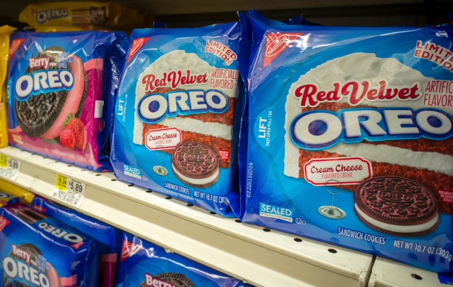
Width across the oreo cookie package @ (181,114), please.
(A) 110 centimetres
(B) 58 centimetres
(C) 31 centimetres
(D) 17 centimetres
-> D
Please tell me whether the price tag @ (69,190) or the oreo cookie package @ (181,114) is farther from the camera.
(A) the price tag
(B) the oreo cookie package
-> A
